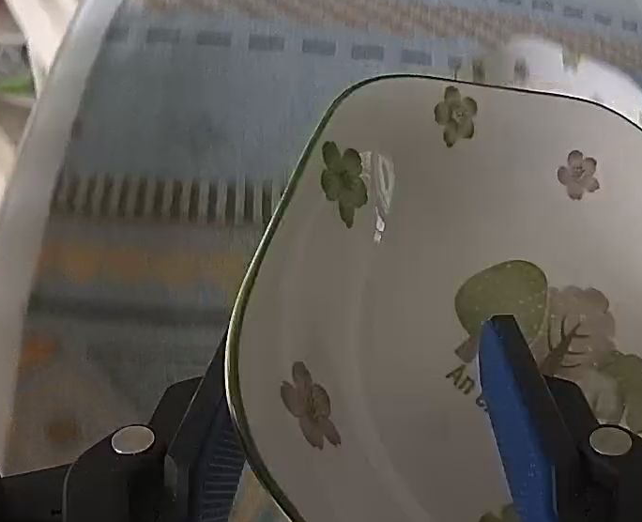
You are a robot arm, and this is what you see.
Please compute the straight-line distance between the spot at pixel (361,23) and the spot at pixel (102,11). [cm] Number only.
21.7
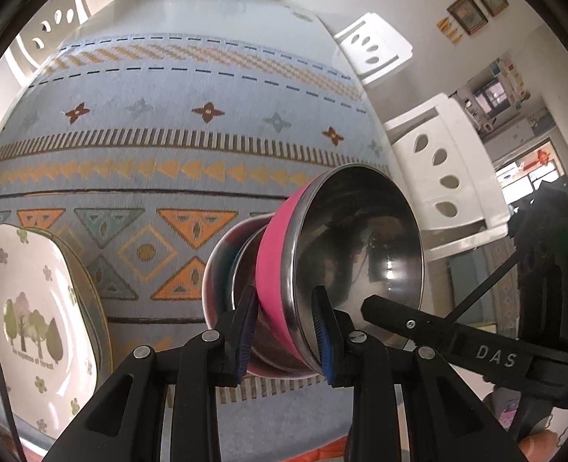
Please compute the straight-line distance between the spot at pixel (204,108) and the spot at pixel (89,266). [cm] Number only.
24.1
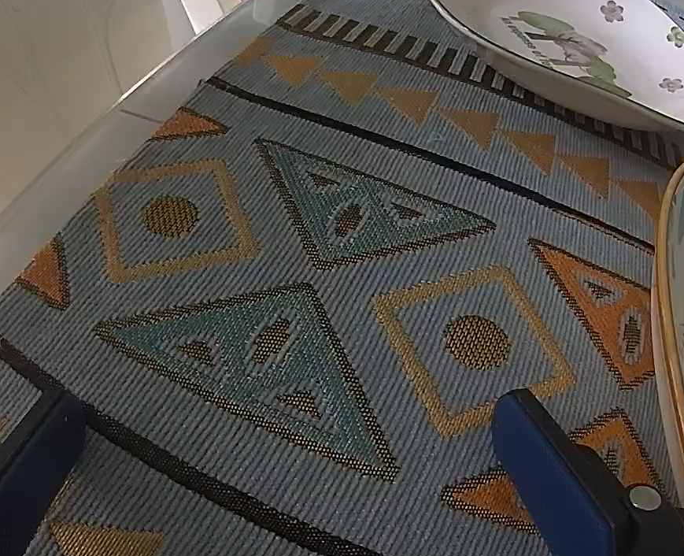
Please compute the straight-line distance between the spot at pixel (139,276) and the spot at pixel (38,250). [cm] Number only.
3.8
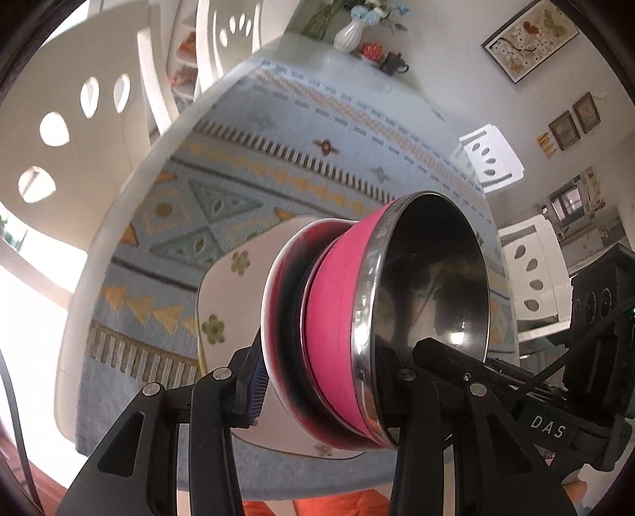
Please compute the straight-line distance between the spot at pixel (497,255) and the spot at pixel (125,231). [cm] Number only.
72.2
